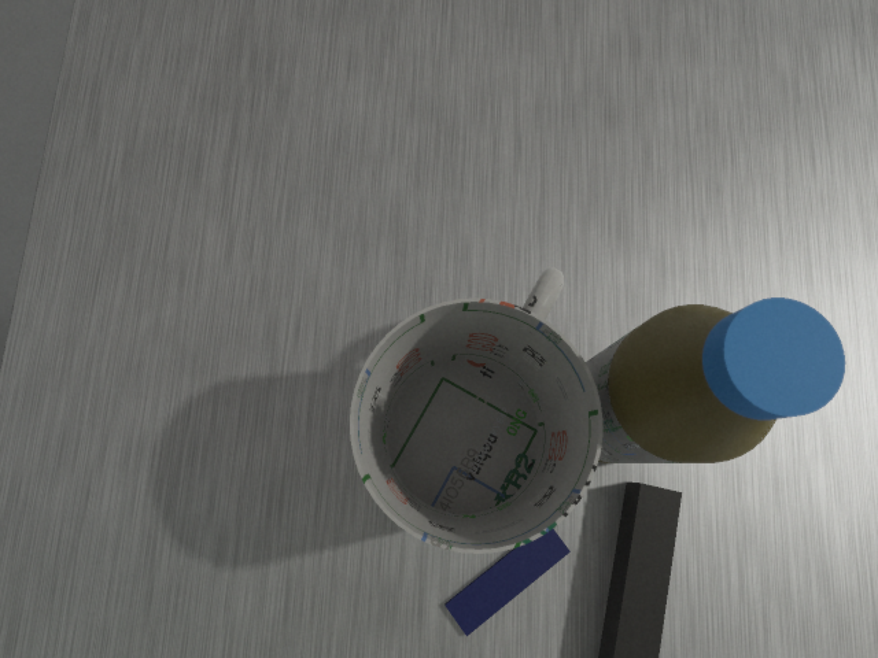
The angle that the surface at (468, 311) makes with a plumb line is 2 deg.
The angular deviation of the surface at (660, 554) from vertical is 90 deg.
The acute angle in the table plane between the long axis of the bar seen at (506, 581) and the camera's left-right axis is 37 deg.
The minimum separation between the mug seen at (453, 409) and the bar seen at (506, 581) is 2 cm.
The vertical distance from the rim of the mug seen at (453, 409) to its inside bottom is 10 cm.
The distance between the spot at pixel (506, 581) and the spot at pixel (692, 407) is 16 cm.
